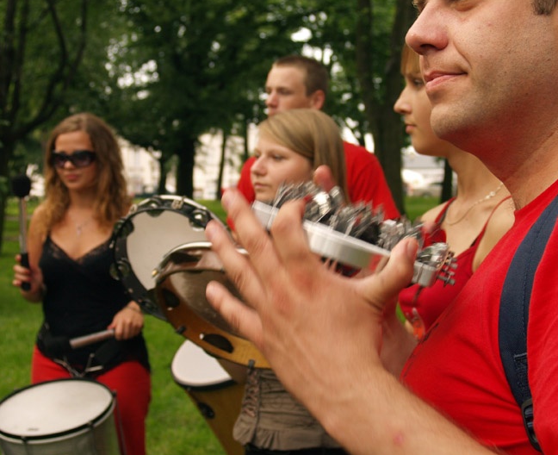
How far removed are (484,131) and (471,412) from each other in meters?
0.55

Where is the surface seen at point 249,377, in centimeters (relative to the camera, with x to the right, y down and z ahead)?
(-13, 66, 261)

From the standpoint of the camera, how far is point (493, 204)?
2.57m

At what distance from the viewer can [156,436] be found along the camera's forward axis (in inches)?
210

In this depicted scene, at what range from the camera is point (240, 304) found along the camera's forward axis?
1.09 m

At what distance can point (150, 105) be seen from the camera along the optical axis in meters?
21.5

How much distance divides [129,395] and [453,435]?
9.87 feet

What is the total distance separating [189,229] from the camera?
2.50 metres

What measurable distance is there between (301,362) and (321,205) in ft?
0.89

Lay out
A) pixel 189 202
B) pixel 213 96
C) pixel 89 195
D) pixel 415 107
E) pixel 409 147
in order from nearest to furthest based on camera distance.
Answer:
pixel 189 202
pixel 415 107
pixel 89 195
pixel 213 96
pixel 409 147

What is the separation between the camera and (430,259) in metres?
1.02

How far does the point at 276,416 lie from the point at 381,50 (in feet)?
58.4

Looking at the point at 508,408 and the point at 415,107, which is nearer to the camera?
the point at 508,408

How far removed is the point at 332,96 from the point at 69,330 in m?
19.6

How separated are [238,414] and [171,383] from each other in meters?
3.63

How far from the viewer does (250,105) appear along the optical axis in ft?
68.3

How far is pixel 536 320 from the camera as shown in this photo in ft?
2.82

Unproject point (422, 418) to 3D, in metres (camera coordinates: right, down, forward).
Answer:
(0.21, 0.28, 0.87)

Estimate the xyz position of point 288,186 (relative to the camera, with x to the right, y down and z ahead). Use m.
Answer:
(0.02, -0.08, 1.16)

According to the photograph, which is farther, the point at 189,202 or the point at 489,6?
the point at 189,202

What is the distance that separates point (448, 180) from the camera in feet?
73.9

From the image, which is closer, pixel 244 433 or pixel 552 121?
pixel 552 121

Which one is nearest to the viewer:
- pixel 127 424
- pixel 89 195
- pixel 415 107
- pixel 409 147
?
pixel 415 107
